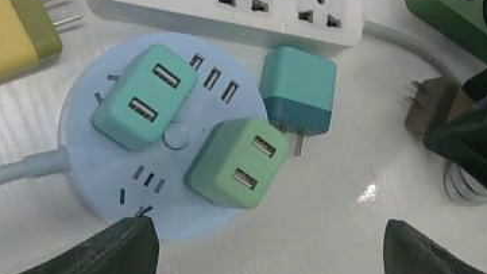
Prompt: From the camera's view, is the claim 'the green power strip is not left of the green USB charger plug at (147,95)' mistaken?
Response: no

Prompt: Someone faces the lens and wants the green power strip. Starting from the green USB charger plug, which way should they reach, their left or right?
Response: left

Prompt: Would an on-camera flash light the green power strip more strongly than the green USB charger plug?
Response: no

